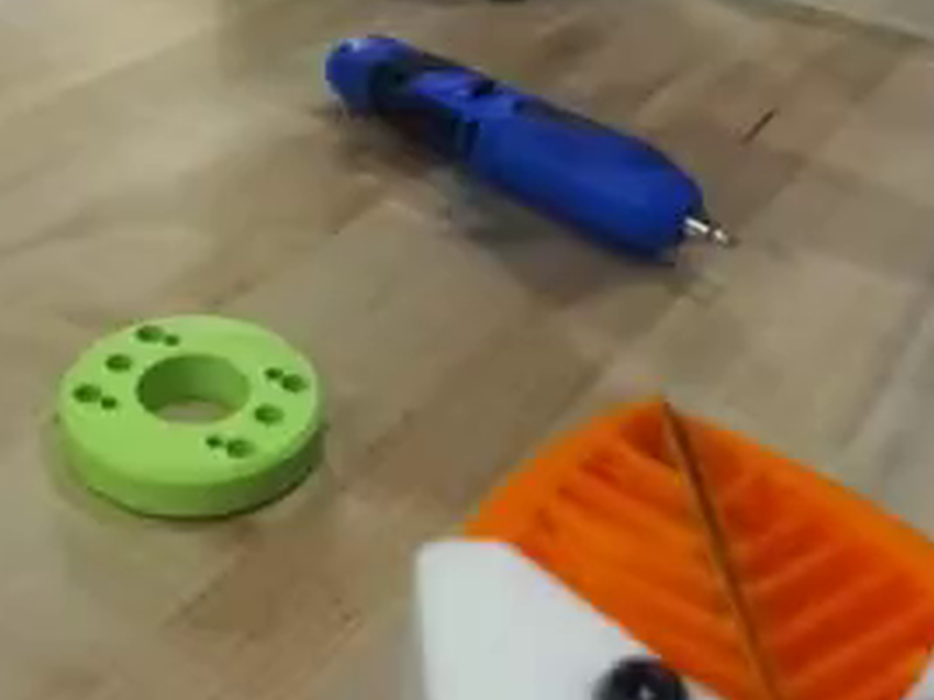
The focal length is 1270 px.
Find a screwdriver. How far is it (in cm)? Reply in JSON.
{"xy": [564, 162], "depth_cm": 54.8}
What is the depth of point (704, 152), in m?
0.644
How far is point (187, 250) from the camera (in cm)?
53.6
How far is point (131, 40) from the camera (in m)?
0.701
